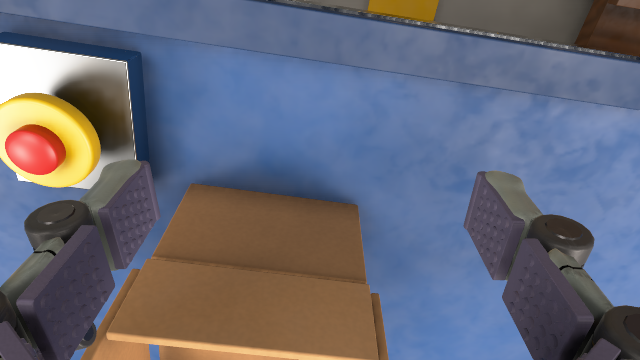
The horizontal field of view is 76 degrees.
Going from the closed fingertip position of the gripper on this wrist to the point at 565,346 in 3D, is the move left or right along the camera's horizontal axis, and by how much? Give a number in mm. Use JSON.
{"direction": "right", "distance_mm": 55}

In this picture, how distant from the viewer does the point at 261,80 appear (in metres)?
0.416

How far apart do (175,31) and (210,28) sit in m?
0.033

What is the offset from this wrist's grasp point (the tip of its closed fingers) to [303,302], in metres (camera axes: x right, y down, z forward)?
(-0.011, 0.098, 0.203)

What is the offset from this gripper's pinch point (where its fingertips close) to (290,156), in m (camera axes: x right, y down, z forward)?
(-0.031, -0.031, 0.321)

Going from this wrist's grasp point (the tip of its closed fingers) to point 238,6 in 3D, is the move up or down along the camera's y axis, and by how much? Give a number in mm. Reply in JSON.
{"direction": "up", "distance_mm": 159}

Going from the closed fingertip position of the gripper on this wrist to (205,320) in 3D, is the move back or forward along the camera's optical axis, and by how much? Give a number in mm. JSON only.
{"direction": "forward", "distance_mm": 174}

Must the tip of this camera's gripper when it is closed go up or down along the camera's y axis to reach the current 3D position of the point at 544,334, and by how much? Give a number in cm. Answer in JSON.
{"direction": "down", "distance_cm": 3.1}

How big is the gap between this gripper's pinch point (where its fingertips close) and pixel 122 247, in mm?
61

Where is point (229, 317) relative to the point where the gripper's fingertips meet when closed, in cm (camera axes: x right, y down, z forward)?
(-6.8, 10.3, 18.0)

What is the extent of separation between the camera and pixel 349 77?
0.413 metres

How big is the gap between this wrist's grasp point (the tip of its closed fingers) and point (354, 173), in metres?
0.334

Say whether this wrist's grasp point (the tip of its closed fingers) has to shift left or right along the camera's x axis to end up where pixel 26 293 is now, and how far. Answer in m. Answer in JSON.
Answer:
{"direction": "left", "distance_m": 0.058}

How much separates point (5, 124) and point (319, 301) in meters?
0.313

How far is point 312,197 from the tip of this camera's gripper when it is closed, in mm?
350

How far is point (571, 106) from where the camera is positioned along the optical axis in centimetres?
42.6

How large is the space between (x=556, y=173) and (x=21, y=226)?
652 mm

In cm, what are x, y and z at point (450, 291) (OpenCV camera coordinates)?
(18.1, 15.4, 56.7)

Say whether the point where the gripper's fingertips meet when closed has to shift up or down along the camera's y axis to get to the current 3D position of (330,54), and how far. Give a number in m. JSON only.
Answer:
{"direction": "up", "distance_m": 0.123}

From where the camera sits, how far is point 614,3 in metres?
1.046
